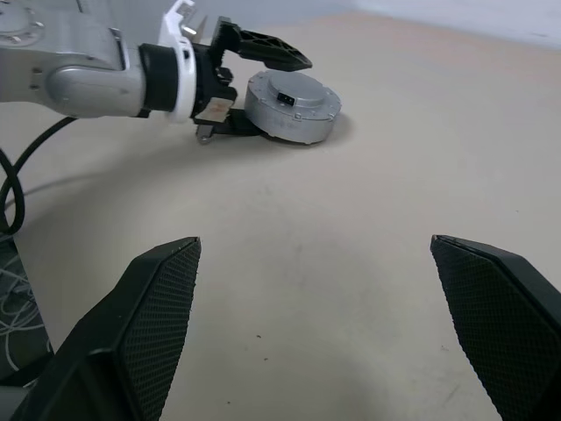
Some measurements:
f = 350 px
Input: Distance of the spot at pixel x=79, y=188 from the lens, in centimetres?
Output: ~27.3 cm
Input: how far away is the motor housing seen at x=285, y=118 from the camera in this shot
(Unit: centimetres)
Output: ~29.3 cm
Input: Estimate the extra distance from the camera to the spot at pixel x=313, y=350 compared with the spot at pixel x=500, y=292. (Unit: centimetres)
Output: ~9.9 cm
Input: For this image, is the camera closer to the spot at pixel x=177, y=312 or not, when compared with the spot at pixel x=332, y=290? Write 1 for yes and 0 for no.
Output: 1
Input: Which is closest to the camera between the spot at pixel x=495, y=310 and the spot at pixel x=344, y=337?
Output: The spot at pixel x=495, y=310
